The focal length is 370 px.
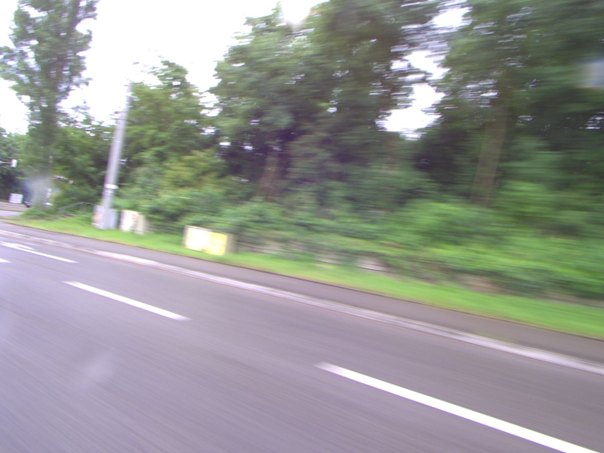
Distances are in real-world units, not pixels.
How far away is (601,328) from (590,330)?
1.09ft

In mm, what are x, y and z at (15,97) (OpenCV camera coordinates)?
(-17565, -7569, 23400)

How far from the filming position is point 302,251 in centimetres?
1431

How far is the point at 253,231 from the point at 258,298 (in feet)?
23.9

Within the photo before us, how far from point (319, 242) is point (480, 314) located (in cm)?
627

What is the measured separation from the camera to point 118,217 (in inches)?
857

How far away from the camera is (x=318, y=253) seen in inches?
545

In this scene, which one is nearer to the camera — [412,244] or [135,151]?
[412,244]

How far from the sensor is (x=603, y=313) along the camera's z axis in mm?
8952

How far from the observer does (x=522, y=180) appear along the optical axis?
518 inches

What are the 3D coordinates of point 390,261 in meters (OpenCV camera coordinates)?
(2.89, 1.10, 12.06)

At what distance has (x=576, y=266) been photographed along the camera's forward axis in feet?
30.9

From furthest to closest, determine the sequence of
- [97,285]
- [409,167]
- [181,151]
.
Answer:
1. [181,151]
2. [409,167]
3. [97,285]

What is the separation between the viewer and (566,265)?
953 cm

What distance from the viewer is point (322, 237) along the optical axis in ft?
45.1

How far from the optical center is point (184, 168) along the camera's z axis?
2387cm

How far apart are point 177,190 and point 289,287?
15111 millimetres

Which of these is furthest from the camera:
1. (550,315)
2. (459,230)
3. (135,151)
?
(135,151)

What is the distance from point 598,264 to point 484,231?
344 cm

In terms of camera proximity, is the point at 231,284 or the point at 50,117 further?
the point at 50,117

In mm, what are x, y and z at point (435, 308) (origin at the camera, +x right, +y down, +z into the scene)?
(3358, 1991, 9280)

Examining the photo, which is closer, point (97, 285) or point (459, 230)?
point (97, 285)

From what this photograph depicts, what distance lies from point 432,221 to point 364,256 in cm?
252
